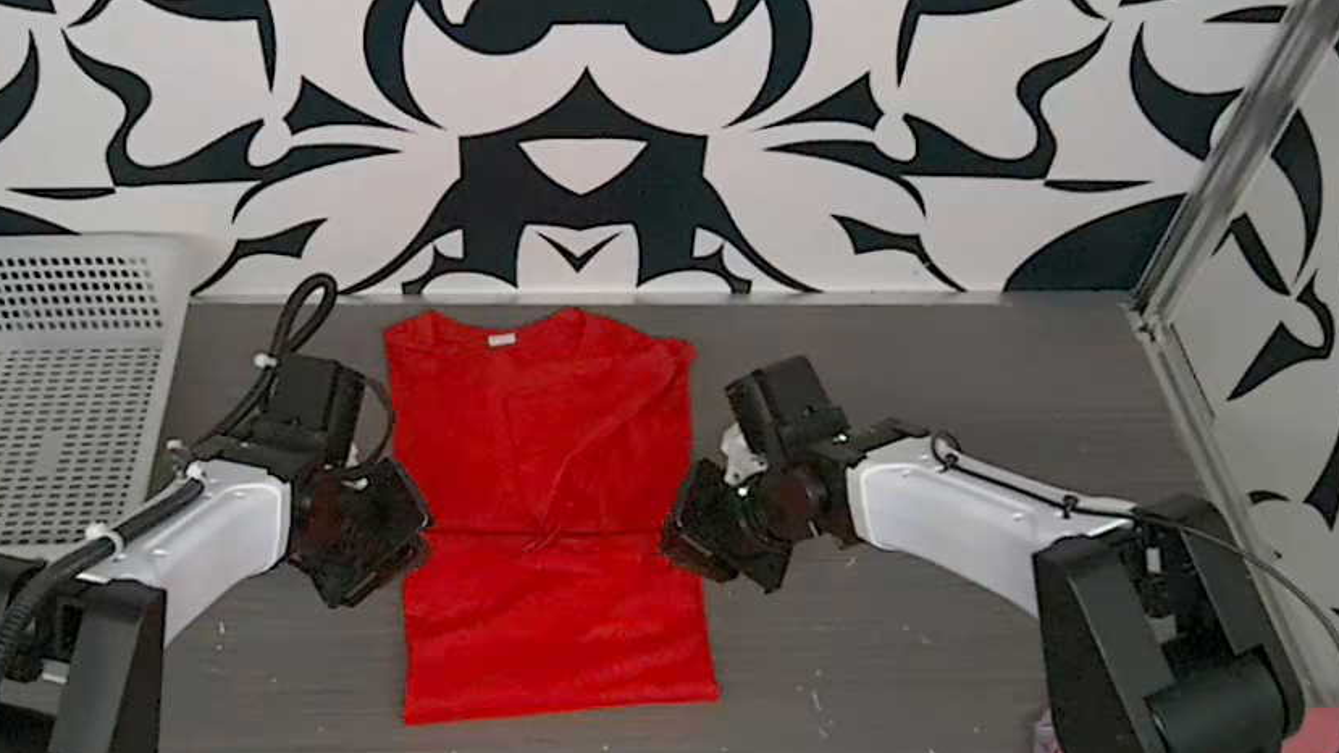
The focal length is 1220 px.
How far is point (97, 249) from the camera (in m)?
1.158
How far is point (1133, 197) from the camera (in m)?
1.181
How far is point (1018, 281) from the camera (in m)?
1.265
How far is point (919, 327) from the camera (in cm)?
125.0
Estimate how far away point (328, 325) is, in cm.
89.4
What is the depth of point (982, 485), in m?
0.665
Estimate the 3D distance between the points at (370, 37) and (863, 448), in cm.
57.6
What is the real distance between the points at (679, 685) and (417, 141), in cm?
55.7
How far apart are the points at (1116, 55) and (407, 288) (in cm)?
69.6
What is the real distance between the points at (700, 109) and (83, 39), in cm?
54.7
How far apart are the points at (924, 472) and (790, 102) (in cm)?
52.0
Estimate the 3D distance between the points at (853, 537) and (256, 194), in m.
0.696
